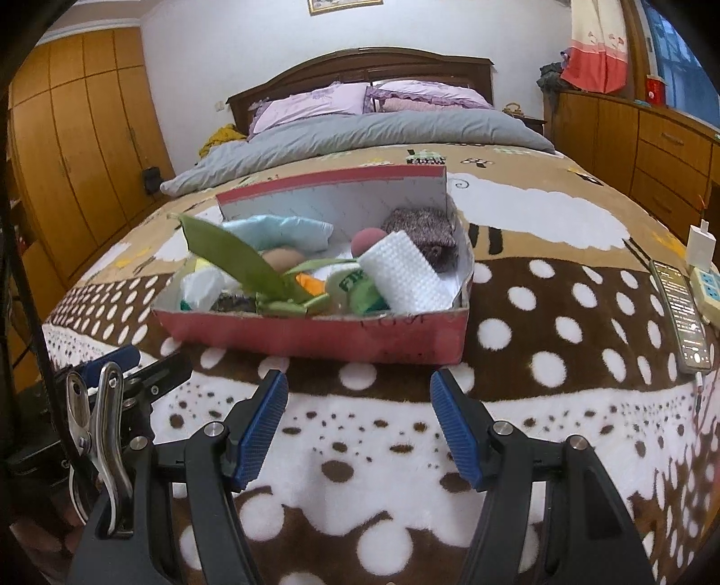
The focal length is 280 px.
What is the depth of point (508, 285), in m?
0.220
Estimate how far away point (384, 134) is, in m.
0.832
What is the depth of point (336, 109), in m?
1.239
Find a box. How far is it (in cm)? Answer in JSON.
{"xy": [358, 198], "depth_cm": 27.9}
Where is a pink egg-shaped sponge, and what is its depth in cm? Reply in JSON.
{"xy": [366, 238], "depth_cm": 23.9}
